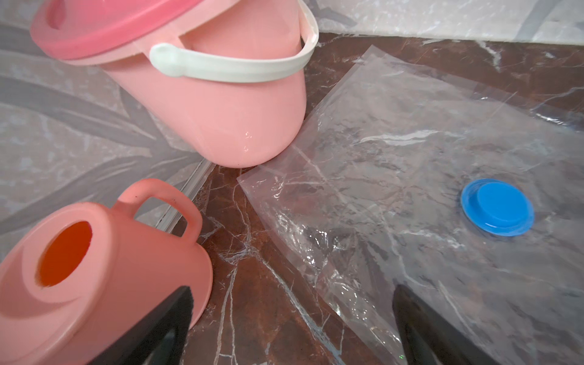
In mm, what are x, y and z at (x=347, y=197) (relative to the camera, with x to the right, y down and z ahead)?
(63, 18, 227)

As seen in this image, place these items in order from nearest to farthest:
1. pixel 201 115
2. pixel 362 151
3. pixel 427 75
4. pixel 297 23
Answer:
pixel 201 115, pixel 297 23, pixel 362 151, pixel 427 75

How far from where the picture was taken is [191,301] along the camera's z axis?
0.098 m

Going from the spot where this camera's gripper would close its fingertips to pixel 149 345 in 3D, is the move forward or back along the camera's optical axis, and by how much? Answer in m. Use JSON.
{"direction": "back", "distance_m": 0.026}

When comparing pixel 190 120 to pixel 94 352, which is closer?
pixel 94 352

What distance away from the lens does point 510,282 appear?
0.162 metres

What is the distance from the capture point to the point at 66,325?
109 mm

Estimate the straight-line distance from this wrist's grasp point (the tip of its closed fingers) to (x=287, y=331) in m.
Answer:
0.119

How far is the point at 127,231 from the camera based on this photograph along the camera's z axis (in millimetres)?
142

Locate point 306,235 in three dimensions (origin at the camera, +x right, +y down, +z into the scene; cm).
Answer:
(1.7, 5.5, 21.7)

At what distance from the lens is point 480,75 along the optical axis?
0.841ft

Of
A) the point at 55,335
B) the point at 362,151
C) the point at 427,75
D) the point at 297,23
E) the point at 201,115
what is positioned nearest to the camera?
the point at 55,335

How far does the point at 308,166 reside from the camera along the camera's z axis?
0.256m

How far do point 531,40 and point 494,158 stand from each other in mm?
188

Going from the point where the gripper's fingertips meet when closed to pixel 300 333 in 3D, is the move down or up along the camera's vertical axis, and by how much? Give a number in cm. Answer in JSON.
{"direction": "down", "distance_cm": 7.7}

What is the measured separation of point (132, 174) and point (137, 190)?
0.151 meters

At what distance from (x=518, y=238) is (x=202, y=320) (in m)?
0.298

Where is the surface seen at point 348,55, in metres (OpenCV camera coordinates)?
(0.094, -0.191, 0.334)

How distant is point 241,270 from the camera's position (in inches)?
8.67

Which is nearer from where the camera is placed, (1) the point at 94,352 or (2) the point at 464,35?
(1) the point at 94,352

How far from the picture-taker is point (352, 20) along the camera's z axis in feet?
1.227

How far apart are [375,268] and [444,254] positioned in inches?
2.38

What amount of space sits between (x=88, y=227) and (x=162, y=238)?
0.163 feet

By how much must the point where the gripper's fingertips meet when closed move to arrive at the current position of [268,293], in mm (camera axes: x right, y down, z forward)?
(-22, 55, 108)

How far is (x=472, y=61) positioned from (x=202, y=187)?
0.396 m

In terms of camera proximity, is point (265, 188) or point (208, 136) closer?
point (208, 136)

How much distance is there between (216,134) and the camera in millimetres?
197
